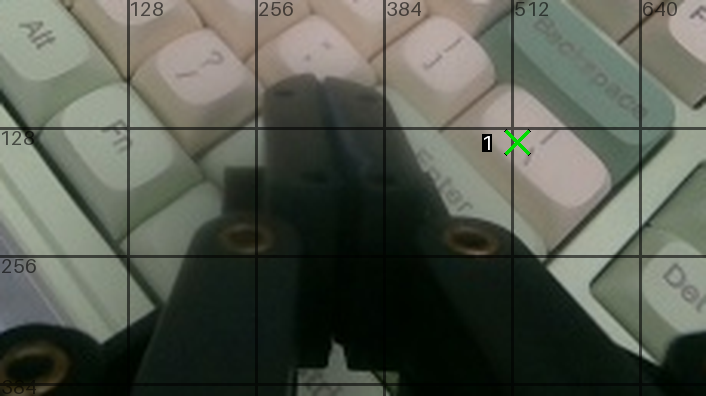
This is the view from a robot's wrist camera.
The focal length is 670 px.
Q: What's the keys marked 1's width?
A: 1.7 cm
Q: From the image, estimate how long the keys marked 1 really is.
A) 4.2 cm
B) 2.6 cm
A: B) 2.6 cm
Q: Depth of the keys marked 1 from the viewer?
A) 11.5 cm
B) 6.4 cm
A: A) 11.5 cm
